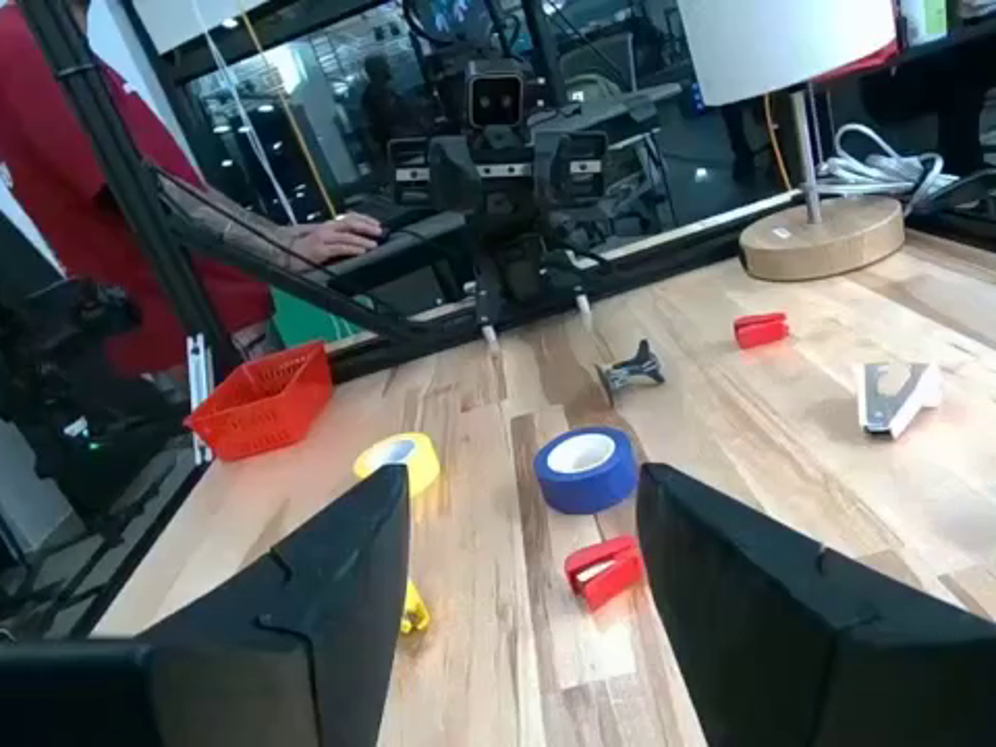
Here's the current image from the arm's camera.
**Question:** How far does the camera sit from the stapler at (897, 384)?
(A) 23.0 cm (B) 41.9 cm
**Answer:** B

**Question:** Along the direction of approach, how far does the blue tape roll at (584, 459) lie ahead of the tips?
(A) 52.3 cm (B) 29.0 cm
**Answer:** B

**Question:** Should the TCP slide left or right to align with the stapler at (897, 384)?
(A) left (B) right
**Answer:** B

**Question:** Quick one: lateral offset from the jaws to the blue tape roll at (584, 459)?
(A) right 6.4 cm (B) left 6.4 cm
**Answer:** A

